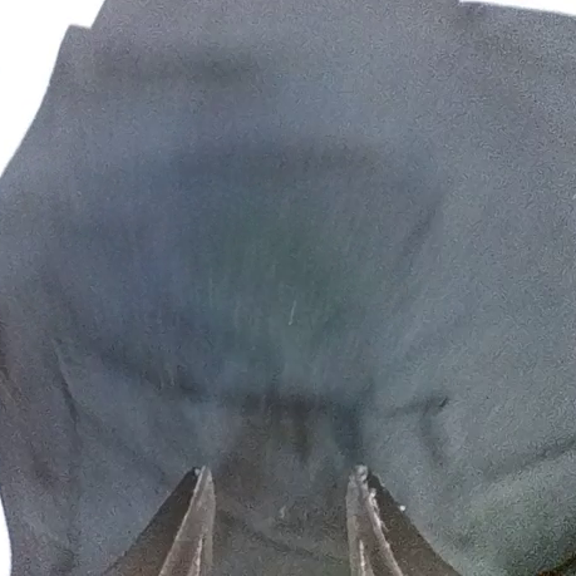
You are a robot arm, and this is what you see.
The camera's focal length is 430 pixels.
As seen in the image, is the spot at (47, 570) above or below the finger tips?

Below.

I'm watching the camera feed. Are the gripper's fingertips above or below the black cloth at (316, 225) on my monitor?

Below.

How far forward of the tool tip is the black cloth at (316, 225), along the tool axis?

12.1 centimetres.

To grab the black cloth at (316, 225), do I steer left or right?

Right.

